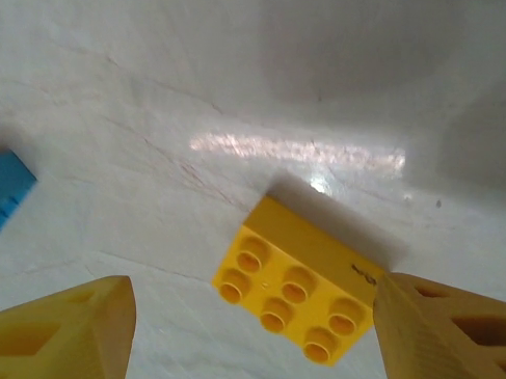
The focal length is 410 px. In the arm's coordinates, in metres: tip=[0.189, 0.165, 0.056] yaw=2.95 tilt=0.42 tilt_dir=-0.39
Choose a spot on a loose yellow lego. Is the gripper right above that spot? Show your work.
Loose yellow lego: at (297, 292)
Where the gripper would land: (310, 202)
Gap right in the picture ≈ 0.002 m
Gap up in the picture ≈ -0.022 m
Picture right, in the arm's axes = (cos(yaw), sin(yaw)) = (cos(2.95), sin(2.95)) = (-0.982, 0.190)
Picture up, in the arm's axes = (-sin(yaw), cos(yaw)) = (-0.190, -0.982)
Move = gap right × picture right + gap up × picture up = 0.002 × (-0.982, 0.190) + (-0.022) × (-0.190, -0.982) = (0.002, 0.022) m
Goal = tip + move = (0.189, 0.165) + (0.002, 0.022) = (0.191, 0.187) m
Distance to move = √(0.002² + 0.022²) = 0.022 m
Lined up (within 0.02 m)? 0.022 ≥ 0.02, so no
